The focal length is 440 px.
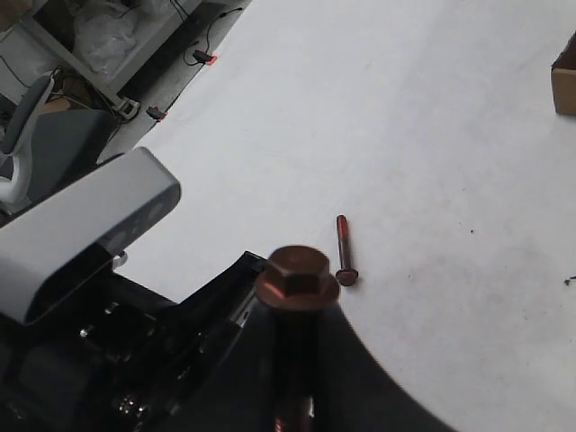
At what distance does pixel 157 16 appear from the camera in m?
2.326

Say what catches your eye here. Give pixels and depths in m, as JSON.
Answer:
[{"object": "spare bolt", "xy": [342, 253], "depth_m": 0.410}]

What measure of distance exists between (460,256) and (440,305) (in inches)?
1.76

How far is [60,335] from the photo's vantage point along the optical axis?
145 millimetres

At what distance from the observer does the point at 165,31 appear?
228.7 centimetres

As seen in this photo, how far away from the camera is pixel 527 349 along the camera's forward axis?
0.305 metres

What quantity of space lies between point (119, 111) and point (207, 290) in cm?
234.1

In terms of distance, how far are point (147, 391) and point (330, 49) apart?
0.533 m

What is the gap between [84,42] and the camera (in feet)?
7.572

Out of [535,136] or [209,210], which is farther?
[209,210]

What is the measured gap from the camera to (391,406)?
66mm

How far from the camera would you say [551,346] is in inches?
11.77

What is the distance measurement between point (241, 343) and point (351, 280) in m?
0.314

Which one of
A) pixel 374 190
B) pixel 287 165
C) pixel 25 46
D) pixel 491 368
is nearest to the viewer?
pixel 491 368

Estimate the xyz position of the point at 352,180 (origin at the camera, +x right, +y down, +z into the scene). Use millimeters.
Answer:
(63, -16, 460)

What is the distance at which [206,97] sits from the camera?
27.09 inches

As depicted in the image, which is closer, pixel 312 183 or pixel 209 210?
pixel 312 183

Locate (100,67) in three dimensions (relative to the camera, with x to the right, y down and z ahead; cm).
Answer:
(-99.0, -66.0, 227.7)
